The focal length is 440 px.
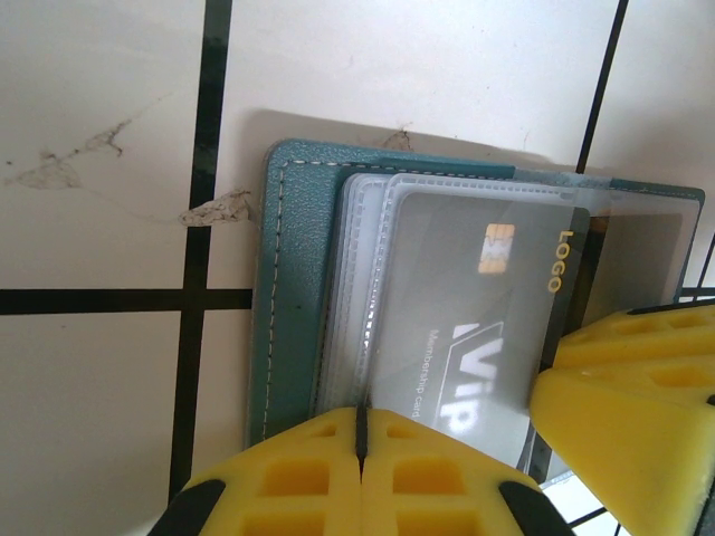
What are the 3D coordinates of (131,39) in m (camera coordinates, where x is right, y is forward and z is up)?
(-0.032, 0.062, 0.033)

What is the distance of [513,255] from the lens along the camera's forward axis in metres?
0.101

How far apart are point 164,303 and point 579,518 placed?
0.629ft

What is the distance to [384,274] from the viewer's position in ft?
0.285

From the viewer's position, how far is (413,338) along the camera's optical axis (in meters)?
0.095

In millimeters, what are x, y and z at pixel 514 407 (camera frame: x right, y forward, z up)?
(41, 115, -36)

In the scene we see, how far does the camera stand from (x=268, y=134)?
7.6cm

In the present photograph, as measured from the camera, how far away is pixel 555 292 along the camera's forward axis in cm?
11.2

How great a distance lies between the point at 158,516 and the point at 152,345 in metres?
0.036

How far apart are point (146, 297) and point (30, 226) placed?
1.9 cm

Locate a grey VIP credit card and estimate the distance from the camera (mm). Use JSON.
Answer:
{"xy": [469, 302], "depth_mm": 98}

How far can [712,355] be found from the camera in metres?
0.098

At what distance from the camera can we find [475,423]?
11.0 cm

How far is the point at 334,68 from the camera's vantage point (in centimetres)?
7.8

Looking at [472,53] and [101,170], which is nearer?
[101,170]

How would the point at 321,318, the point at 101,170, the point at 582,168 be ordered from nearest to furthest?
the point at 101,170, the point at 321,318, the point at 582,168

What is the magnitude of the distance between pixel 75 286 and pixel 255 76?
4.4cm

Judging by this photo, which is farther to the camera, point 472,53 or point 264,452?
point 472,53
